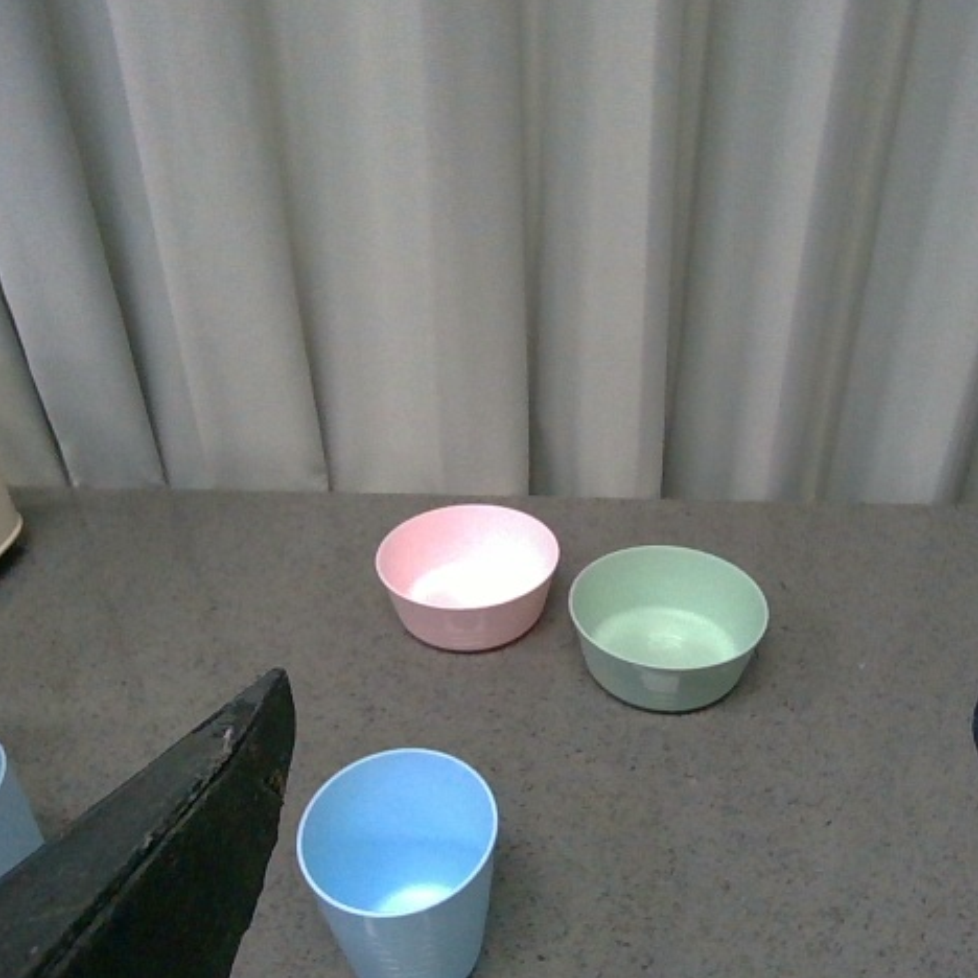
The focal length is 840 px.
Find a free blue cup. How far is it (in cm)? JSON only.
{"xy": [398, 859], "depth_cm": 37.6}
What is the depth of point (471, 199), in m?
0.579
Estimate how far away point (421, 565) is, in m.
0.588
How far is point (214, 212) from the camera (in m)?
0.580
